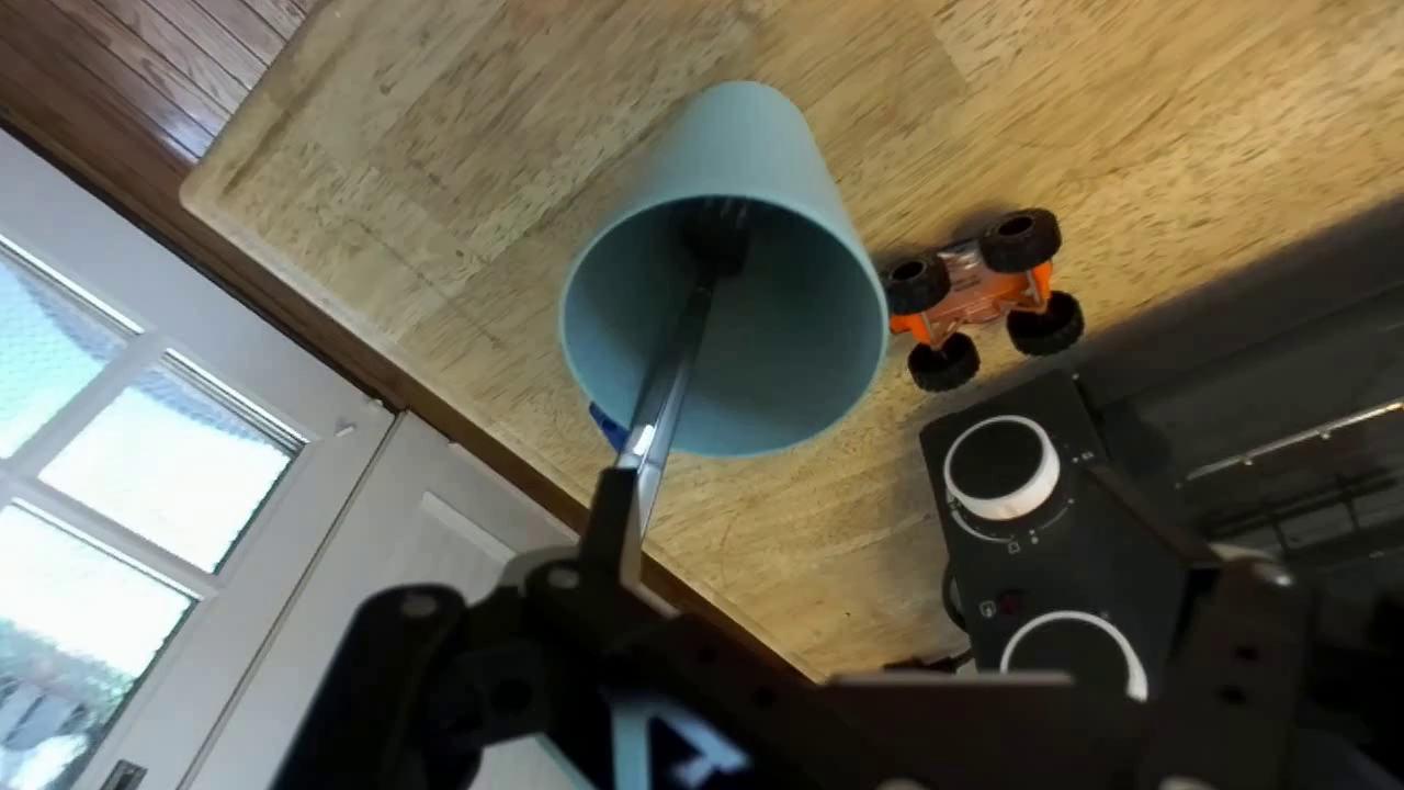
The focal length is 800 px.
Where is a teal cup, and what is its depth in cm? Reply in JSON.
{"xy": [796, 322], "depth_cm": 26.4}
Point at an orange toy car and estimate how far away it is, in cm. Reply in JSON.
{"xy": [977, 281], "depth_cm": 31.7}
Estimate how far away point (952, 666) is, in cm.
50.6
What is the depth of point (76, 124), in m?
1.373
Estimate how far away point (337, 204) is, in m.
0.351
